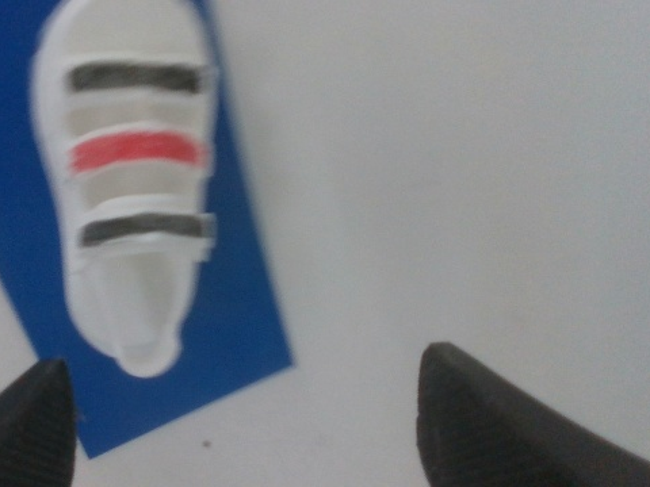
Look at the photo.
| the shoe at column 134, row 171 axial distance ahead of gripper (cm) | 9.4 |
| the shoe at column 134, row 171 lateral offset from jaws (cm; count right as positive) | -3.7 |
